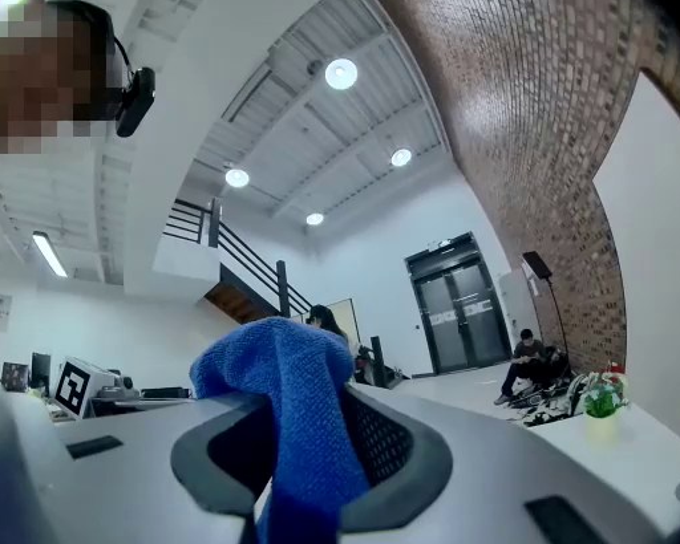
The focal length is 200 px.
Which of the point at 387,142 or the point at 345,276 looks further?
the point at 345,276

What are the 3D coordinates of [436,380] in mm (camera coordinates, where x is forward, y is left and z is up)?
(4143, -2305, -2468)

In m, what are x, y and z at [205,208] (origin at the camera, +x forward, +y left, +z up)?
(3.254, 2.529, 1.255)

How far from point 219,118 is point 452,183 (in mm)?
6044

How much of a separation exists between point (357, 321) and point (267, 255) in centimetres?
334.0

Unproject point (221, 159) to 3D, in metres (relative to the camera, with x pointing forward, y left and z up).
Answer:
(4.297, 2.965, 2.968)

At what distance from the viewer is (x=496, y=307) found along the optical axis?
416.5 centimetres

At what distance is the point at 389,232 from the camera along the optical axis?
5.96 m

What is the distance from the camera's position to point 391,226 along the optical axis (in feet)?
19.59

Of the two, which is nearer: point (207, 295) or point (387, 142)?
point (207, 295)

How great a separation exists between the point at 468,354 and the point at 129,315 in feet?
23.83

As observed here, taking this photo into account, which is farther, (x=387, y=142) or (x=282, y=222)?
(x=282, y=222)

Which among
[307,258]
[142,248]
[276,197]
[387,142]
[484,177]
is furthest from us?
[307,258]

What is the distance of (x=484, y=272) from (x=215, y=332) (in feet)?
20.86

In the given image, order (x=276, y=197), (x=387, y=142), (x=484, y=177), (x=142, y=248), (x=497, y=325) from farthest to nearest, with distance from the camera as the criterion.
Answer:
(x=276, y=197)
(x=387, y=142)
(x=497, y=325)
(x=484, y=177)
(x=142, y=248)

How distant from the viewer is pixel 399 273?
559.1cm

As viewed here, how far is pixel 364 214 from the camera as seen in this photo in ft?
21.45

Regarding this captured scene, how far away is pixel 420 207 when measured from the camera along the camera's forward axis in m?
5.58

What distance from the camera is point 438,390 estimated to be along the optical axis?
3353mm

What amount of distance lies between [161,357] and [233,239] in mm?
2868

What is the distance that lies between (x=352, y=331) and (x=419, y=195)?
4841 millimetres

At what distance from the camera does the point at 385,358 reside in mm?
5214

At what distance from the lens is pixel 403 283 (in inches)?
216.01
